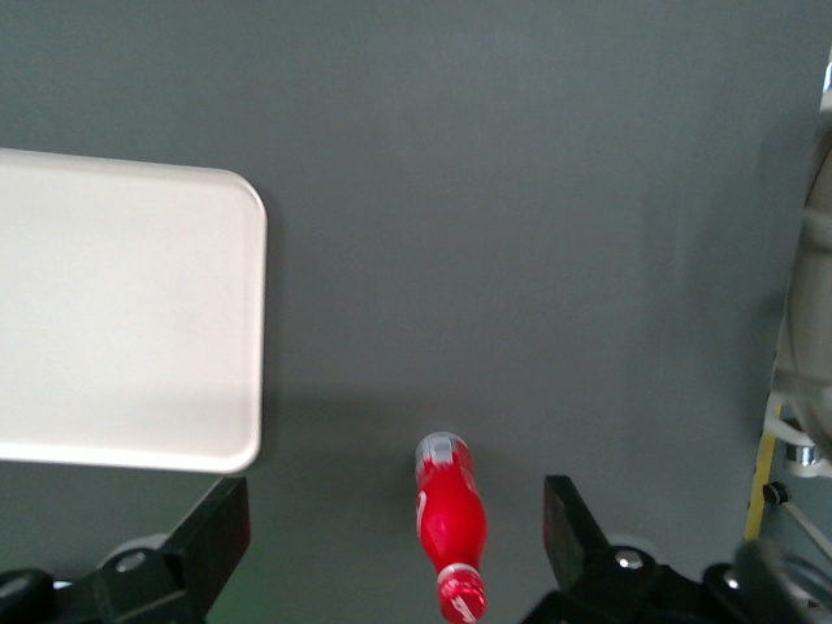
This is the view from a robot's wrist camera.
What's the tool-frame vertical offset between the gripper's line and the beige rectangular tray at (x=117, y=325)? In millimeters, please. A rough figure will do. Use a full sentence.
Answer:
The gripper's vertical error to the beige rectangular tray, expressed in its own frame, is 7 millimetres up.
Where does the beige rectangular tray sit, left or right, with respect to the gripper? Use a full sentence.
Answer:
With the gripper as reference, the beige rectangular tray sits to the left.
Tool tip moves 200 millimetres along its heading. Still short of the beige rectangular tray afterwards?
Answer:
yes
